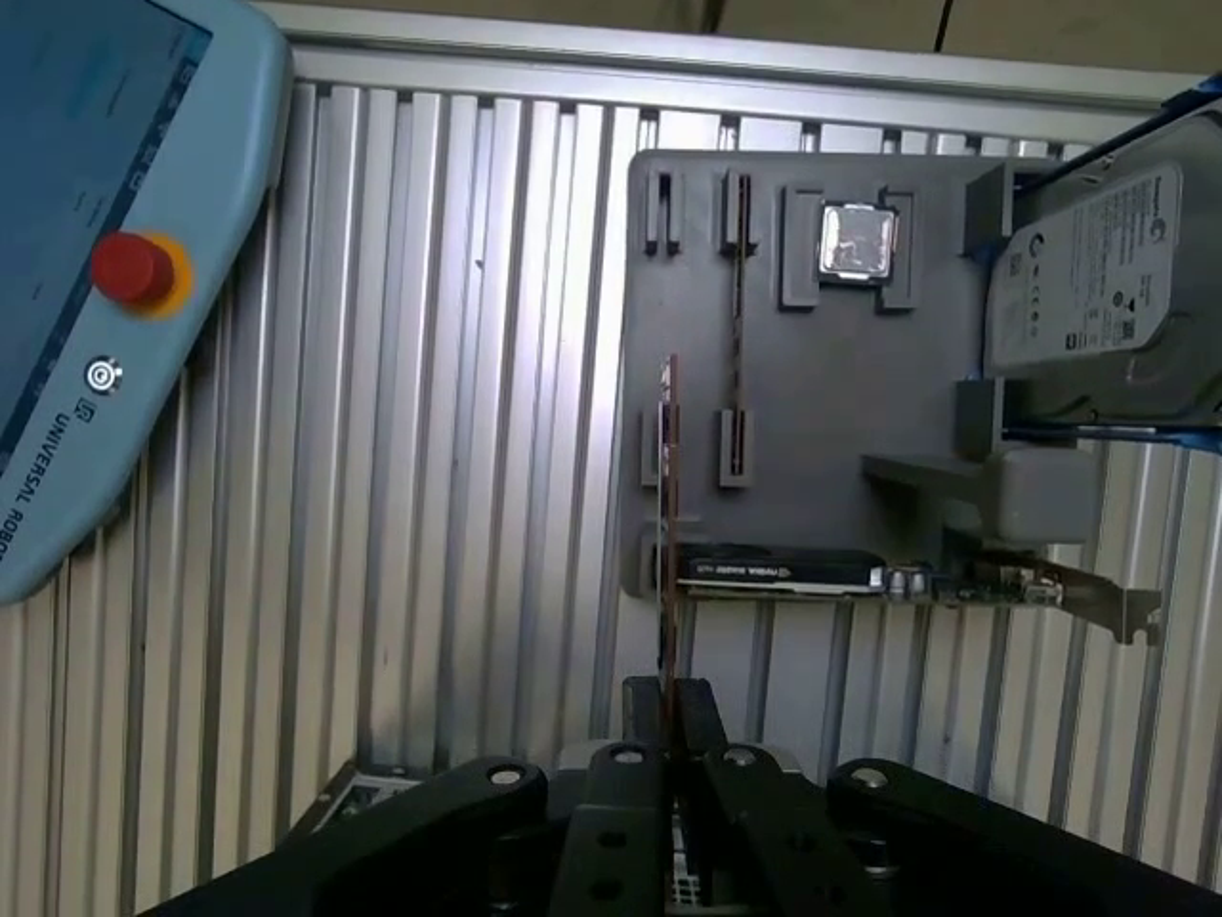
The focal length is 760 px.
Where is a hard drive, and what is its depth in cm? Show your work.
Position in the image: (1104, 291)
Edge pixels: (1103, 157), (1103, 426)
Size in the image = 426 - 157 = 269 px
True size ≈ 10.0 cm
Depth = focal length × true size / size in the image = 760 × 10.0 / 269 = 28.3 cm
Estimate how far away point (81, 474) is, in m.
0.331
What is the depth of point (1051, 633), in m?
0.377
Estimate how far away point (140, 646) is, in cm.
38.4
